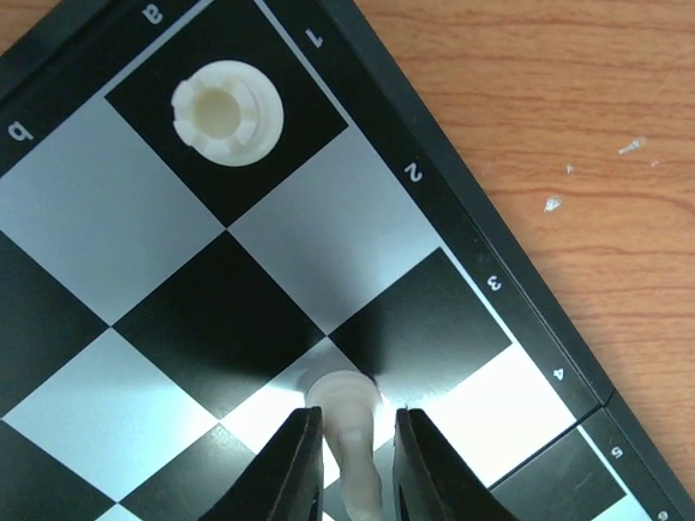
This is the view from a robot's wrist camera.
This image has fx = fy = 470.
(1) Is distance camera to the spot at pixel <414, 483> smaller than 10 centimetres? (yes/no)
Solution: Yes.
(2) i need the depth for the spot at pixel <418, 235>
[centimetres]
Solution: The camera is 10.0 centimetres from the spot at pixel <418, 235>.
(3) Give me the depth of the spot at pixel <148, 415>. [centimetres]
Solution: About 10.3 centimetres from the camera.
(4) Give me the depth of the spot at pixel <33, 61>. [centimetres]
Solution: It's about 8.2 centimetres away.
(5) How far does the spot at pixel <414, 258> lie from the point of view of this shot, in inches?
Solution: It's 4.0 inches away.
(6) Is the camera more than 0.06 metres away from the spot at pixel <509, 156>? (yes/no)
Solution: Yes.
